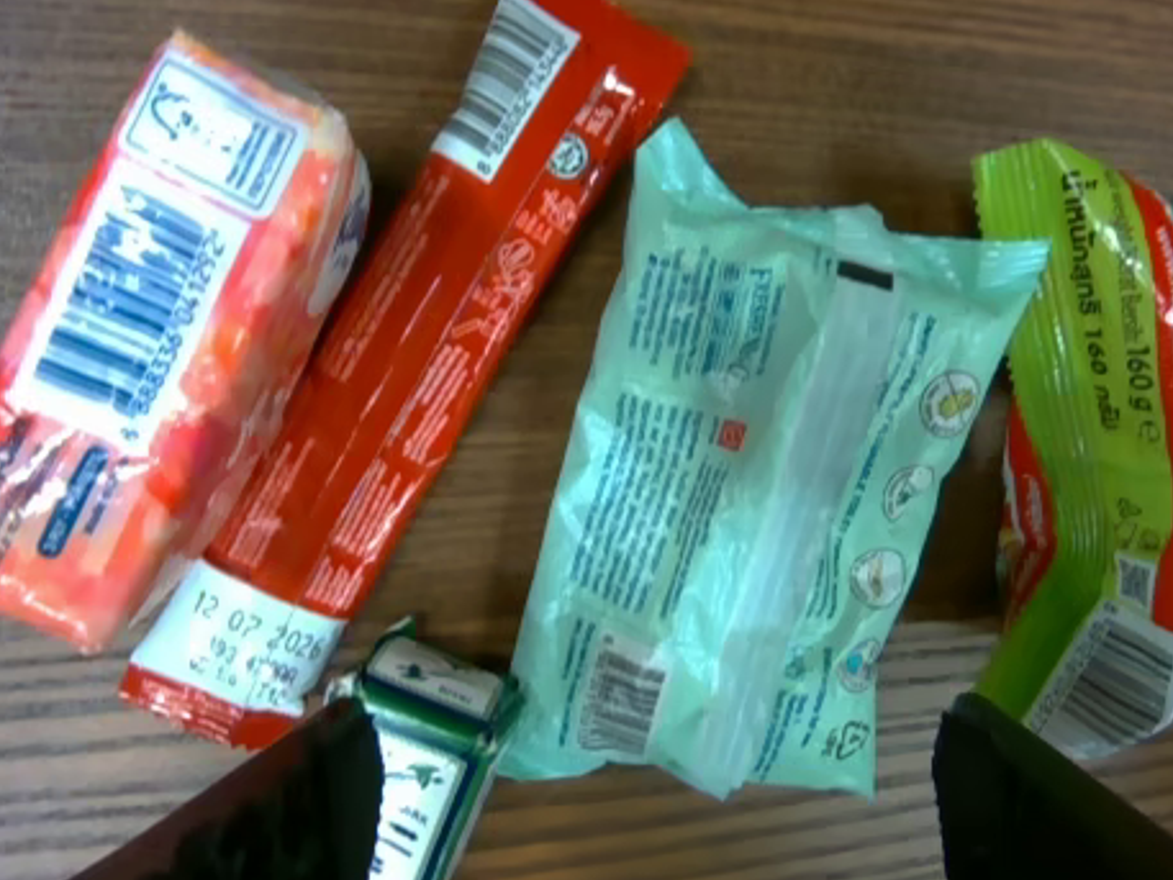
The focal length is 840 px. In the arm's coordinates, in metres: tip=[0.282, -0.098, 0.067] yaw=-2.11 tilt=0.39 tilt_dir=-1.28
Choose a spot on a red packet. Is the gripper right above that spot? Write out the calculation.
Red packet: at (124, 419)
Where the gripper would land: (562, 564)
Offset right in the image ≈ -0.060 m
Offset up in the image ≈ 0.035 m
Image right, in the arm's axes = (cos(yaw), sin(yaw)) = (cos(-2.11), sin(-2.11)) = (-0.513, -0.858)
Image up, in the arm's axes = (-sin(yaw), cos(yaw)) = (0.858, -0.513)
Move = offset right * image right + offset up * image up = -0.060 * (-0.513, -0.858) + 0.035 * (0.858, -0.513) = (0.061, 0.034) m
Target = tip + move = (0.282, -0.098) + (0.061, 0.034) = (0.343, -0.064) m
Distance to move = sqrt(0.061^2 + 0.034^2) = 0.070 m
Lined up (within 0.02 m)? 0.070 >= 0.02, so no
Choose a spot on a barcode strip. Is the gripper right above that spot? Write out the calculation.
Barcode strip: at (625, 686)
Where the gripper would land: (562, 564)
Offset right in the image ≈ 0.011 m
Offset up in the image ≈ -0.022 m
Image right, in the arm's axes = (cos(yaw), sin(yaw)) = (cos(-2.11), sin(-2.11)) = (-0.513, -0.858)
Image up, in the arm's axes = (-sin(yaw), cos(yaw)) = (0.858, -0.513)
Move = offset right * image right + offset up * image up = 0.011 * (-0.513, -0.858) + (-0.022) * (0.858, -0.513) = (-0.025, 0.002) m
Target = tip + move = (0.282, -0.098) + (-0.025, 0.002) = (0.257, -0.096) m
Distance to move = sqrt((-0.025)^2 + 0.002^2) = 0.025 m
Lined up (within 0.02 m)? 0.025 >= 0.02, so no
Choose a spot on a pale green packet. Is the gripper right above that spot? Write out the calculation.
Pale green packet: at (807, 329)
Where the gripper would land: (562, 564)
Offset right in the image ≈ 0.040 m
Offset up in the image ≈ 0.046 m
Image right, in the arm's axes = (cos(yaw), sin(yaw)) = (cos(-2.11), sin(-2.11)) = (-0.513, -0.858)
Image up, in the arm's axes = (-sin(yaw), cos(yaw)) = (0.858, -0.513)
Move = offset right * image right + offset up * image up = 0.040 * (-0.513, -0.858) + 0.046 * (0.858, -0.513) = (0.019, -0.058) m
Target = tip + move = (0.282, -0.098) + (0.019, -0.058) = (0.301, -0.156) m
Distance to move = sqrt(0.019^2 + (-0.058)^2) = 0.061 m
Lined up (within 0.02 m)? 0.061 >= 0.02, so no
